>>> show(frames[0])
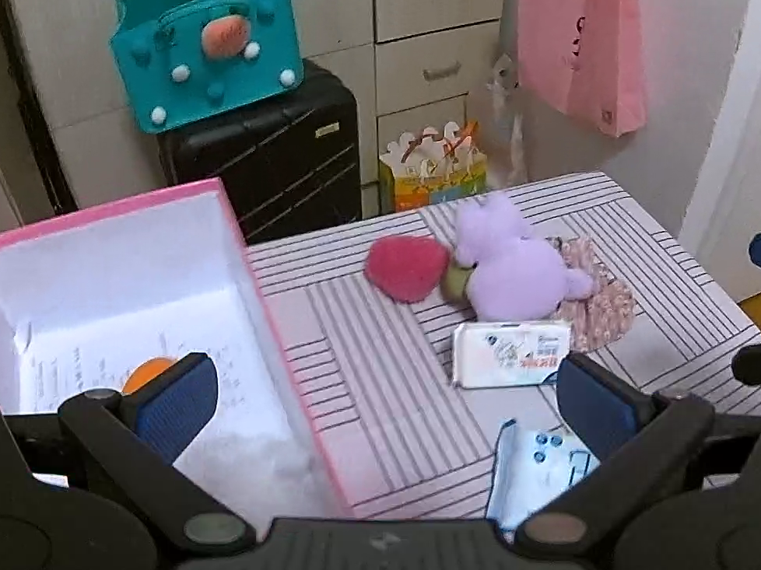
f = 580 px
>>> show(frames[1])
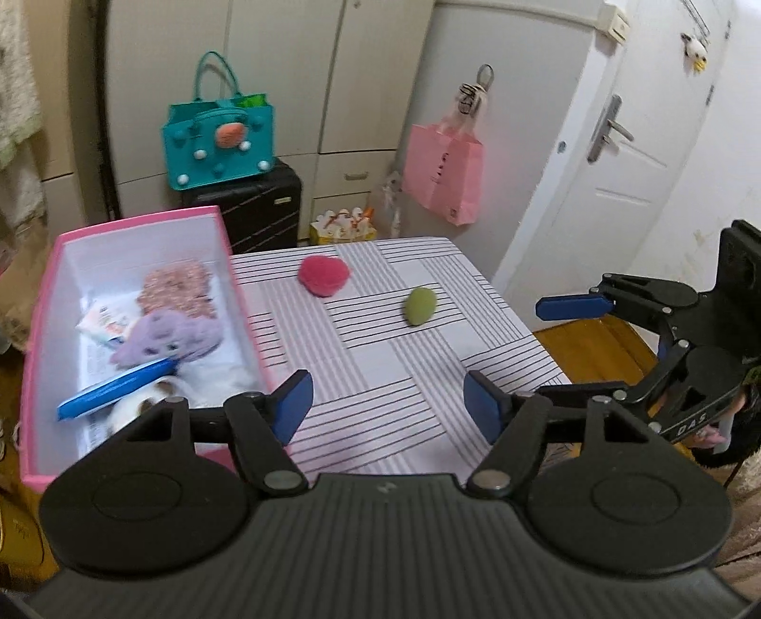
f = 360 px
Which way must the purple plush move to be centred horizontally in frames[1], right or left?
Right
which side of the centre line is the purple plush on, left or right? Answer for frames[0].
Right
